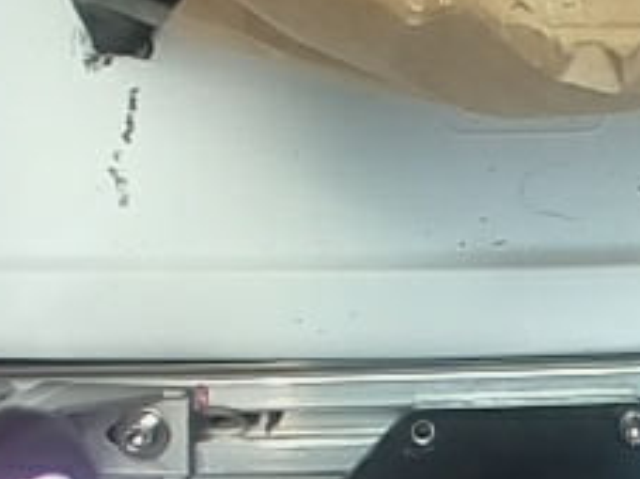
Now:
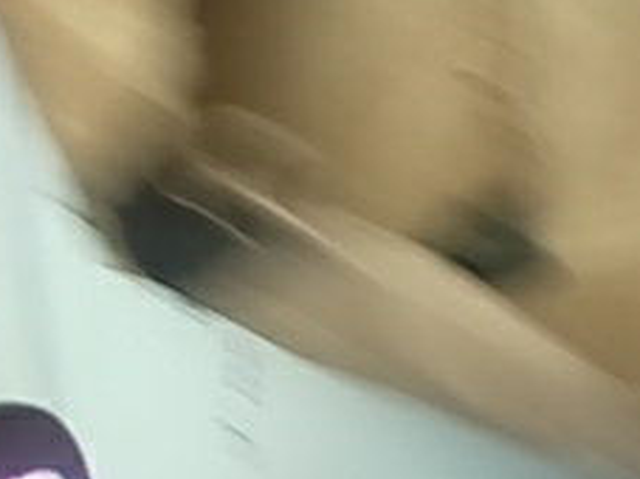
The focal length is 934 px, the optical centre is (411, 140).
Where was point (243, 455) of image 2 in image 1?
[129, 202]
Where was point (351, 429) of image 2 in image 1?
[233, 185]
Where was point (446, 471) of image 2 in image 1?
[317, 231]
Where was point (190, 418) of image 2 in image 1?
[83, 164]
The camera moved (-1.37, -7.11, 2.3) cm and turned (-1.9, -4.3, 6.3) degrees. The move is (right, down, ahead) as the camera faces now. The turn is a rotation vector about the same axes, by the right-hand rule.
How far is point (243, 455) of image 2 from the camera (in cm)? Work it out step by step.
In image 1: (129, 202)
Lens distortion: small
Corrected for the turn = (129, 202) rotated by (1.9, 4.3, -6.3) degrees = (211, 196)
Parallax in y = 196 − 455 = -259 px
Pixels from centre = 196 − 140 = 56 px
Depth = (focal length × move down − pixels from centre × move ahead) ÷ parallax = (934 × (-7.11) − 56 × 2.3) ÷ (-259) = (-6640.74 − 128.8) ÷ (-259) = -6769.54 ÷ (-259) = 26.1 cm
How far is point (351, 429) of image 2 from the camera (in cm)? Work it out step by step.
In image 1: (233, 185)
Lens distortion: small
Corrected for the turn = (233, 185) rotated by (1.9, 4.3, -6.3) degrees = (309, 169)
Parallax in y = 169 − 429 = -260 px
Pixels from centre = 169 − 140 = 29 px
Depth = (focal length × move down − pixels from centre × move ahead) ÷ parallax = (934 × (-7.11) − 29 × 2.3) ÷ (-260) = (-6640.74 − 66.7) ÷ (-260) = -6707.44 ÷ (-260) = 25.8 cm
